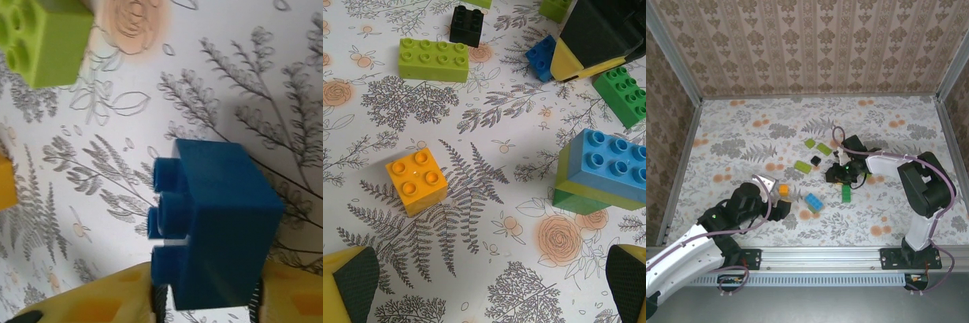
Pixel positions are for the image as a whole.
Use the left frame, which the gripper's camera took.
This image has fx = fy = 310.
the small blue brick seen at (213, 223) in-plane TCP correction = right: 0.1 cm, then up: 3.3 cm
